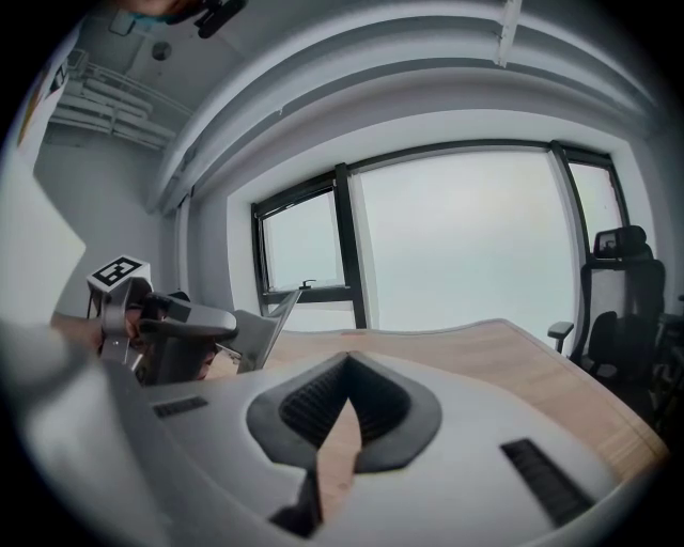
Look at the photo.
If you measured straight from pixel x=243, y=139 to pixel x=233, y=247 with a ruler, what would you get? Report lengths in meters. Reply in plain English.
The distance of pixel x=243, y=139 from pixel x=233, y=247 is about 0.82m.
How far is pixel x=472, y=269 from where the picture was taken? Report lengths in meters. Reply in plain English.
Seen from the camera, pixel x=472, y=269 lies at a depth of 0.84m.
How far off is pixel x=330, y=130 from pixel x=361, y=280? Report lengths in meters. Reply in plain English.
The vector from pixel x=361, y=280 to pixel x=330, y=130 has a length of 0.93m.
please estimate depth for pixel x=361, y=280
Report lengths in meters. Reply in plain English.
The photo places pixel x=361, y=280 at a depth of 1.00m.
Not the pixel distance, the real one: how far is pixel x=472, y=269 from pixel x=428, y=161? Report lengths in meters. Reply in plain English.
The direct distance between pixel x=472, y=269 and pixel x=428, y=161 works out to 0.76m.
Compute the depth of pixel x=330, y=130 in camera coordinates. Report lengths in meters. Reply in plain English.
Pixel x=330, y=130 appears at a camera distance of 0.76m.
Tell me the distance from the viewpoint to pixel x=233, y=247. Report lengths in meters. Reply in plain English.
The range from the camera to pixel x=233, y=247 is 1.14m.
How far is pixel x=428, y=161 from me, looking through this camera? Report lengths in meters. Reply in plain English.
Pixel x=428, y=161 is at a depth of 0.90m.
